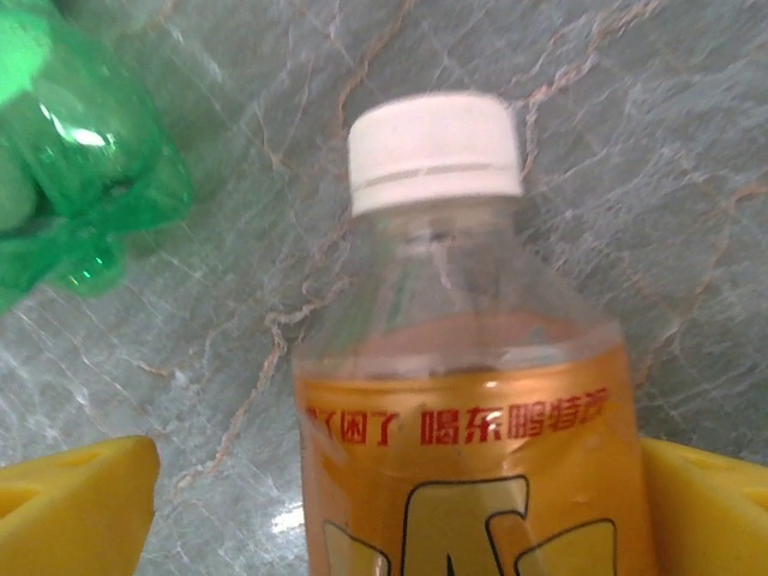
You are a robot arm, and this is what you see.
As the wrist camera sees it, which direction, left or right, takes the gripper away from contact with the green bottle near column 72, row 156?
1) left 2) right
-> 2
Should the camera swing right or left to bring the green bottle near column 72, row 156 toward the centre of the view?
1) right 2) left
-> 2
